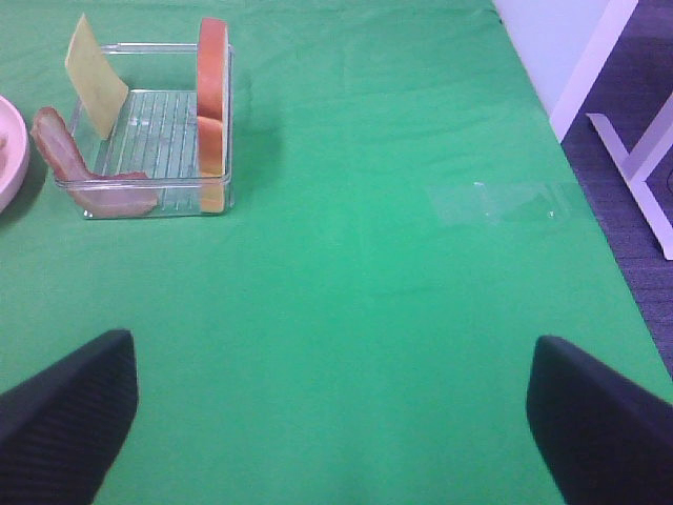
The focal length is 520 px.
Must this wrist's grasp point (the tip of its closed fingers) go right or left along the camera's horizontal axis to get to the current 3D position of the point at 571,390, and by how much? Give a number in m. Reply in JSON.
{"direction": "right", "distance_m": 0.046}

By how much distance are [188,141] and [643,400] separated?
467 millimetres

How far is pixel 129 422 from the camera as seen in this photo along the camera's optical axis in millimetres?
116

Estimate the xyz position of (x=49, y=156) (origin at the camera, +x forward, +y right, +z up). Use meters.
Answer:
(0.394, -0.213, 0.057)

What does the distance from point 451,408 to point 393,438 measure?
0.147 feet

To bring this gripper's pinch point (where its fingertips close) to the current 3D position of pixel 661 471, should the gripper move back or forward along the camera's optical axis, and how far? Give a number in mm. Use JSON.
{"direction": "back", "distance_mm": 41}

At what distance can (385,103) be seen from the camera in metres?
0.557

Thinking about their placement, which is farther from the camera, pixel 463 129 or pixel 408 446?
pixel 463 129

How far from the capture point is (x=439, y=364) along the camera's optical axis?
0.372 meters

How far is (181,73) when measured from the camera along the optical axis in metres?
0.568

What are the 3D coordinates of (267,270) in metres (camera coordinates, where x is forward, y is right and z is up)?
(0.415, -0.055, -0.029)

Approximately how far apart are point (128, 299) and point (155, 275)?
2.6cm

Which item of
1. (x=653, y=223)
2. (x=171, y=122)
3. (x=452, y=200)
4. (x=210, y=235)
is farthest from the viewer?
(x=653, y=223)

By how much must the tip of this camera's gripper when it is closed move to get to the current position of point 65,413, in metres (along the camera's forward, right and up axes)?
(-0.031, -0.046, 0.001)

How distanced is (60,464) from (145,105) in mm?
493

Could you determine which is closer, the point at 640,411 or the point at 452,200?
the point at 640,411

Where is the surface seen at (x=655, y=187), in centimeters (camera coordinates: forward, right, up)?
(151.6, 91.0, 13.1)

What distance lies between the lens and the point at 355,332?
384 mm

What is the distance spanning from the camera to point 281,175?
48.2 cm

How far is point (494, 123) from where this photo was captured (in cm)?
54.4

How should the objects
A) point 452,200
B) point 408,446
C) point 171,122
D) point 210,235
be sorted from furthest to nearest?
point 171,122 > point 452,200 > point 210,235 > point 408,446

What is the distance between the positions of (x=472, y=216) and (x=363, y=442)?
220 millimetres

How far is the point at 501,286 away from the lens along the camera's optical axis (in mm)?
416

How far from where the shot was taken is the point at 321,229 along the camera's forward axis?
1.458ft

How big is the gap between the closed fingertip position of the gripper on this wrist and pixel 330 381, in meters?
0.250

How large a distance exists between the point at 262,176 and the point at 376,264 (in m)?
0.139
